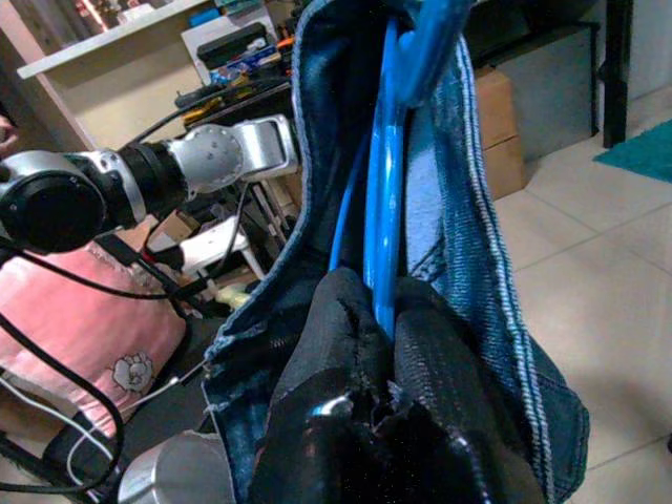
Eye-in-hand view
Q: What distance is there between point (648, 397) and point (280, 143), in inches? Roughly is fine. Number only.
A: 36
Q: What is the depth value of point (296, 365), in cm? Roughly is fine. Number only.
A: 7
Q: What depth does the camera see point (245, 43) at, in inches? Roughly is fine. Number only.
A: 50
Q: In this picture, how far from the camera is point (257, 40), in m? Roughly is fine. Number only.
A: 1.27
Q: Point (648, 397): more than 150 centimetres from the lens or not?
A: no
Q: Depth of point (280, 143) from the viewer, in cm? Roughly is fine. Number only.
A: 38
